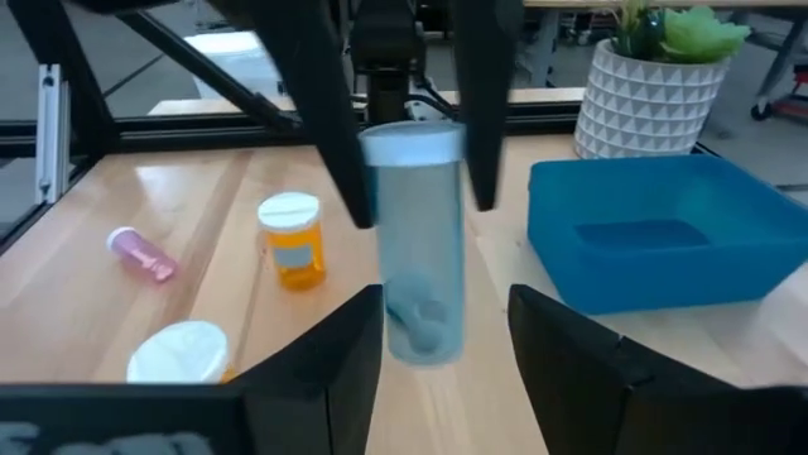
How far must the jaws travel forward to reach the level of the blue bin at x=663, y=233? [centimeters] No need to be exact. Say it as you would aloud.
=> twenty-six centimetres
